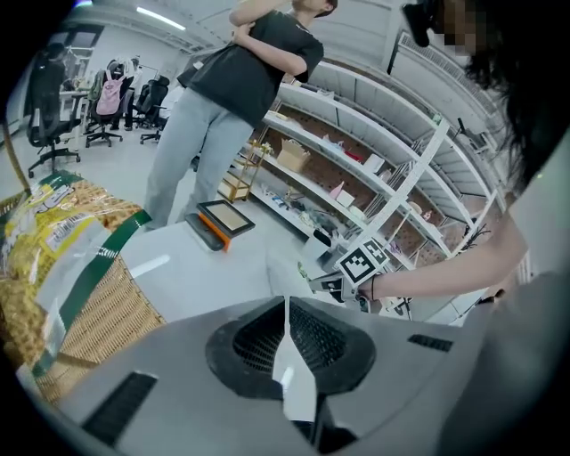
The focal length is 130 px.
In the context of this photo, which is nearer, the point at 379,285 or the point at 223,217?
the point at 379,285

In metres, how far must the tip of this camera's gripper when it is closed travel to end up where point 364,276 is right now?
0.176

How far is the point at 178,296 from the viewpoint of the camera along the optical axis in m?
0.215

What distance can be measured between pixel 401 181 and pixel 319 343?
2044 mm

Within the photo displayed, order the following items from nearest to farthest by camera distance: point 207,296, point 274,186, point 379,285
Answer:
point 379,285 → point 207,296 → point 274,186

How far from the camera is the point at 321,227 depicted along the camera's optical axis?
1644 mm

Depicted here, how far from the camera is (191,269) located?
0.274 meters

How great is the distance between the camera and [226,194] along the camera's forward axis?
136.2 cm

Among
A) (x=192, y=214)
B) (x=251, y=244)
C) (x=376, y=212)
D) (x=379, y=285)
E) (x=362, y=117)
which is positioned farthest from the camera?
(x=376, y=212)

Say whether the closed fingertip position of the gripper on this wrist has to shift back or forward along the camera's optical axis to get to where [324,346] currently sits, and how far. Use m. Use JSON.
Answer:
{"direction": "back", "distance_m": 0.045}

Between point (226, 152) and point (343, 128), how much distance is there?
5.527ft

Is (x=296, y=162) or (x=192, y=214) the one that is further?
(x=296, y=162)

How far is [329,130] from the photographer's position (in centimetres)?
154.5

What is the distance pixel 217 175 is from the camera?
0.572m

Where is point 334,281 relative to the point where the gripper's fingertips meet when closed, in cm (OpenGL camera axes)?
(9.8, -6.1, -17.0)

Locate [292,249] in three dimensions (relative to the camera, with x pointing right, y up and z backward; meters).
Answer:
(0.058, -0.194, -1.348)

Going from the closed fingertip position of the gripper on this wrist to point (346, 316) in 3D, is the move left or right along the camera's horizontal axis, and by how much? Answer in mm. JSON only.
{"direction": "right", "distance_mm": 28}

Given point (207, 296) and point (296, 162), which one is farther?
point (296, 162)

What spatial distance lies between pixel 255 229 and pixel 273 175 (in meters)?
1.156

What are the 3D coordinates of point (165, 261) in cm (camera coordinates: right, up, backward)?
(-28.2, -7.1, -24.6)

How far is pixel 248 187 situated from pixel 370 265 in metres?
1.529

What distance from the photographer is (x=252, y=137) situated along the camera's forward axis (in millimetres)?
1914

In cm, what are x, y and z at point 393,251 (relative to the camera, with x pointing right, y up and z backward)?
(106.7, -21.1, -114.0)

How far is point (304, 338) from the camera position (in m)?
0.074

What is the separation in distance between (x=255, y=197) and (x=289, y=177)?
1.972 ft

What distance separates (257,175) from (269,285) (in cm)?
202.8

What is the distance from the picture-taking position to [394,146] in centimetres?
94.4
